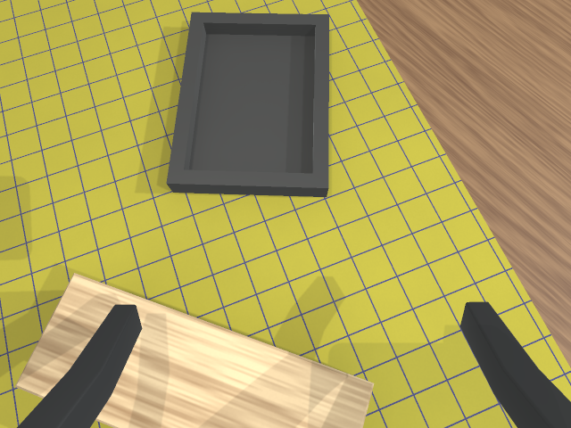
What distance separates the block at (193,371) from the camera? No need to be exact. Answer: About 13 centimetres.
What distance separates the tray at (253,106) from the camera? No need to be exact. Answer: About 20 centimetres.
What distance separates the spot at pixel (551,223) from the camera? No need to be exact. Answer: About 18 centimetres.
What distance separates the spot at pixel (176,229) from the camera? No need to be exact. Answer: About 18 centimetres.
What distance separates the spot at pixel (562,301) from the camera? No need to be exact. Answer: About 17 centimetres.
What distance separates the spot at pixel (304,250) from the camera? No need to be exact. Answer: About 18 centimetres.
